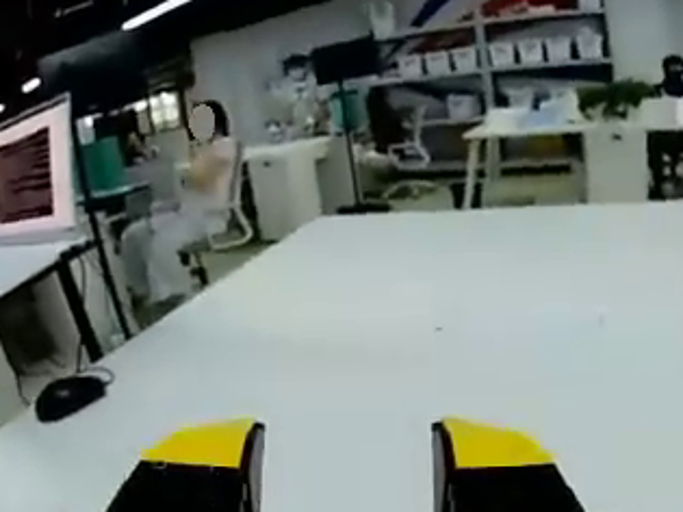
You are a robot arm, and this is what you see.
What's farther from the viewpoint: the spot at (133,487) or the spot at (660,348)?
the spot at (660,348)
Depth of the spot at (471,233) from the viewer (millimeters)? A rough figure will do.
~988 millimeters
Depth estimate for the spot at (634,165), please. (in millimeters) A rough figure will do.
~2521 millimeters
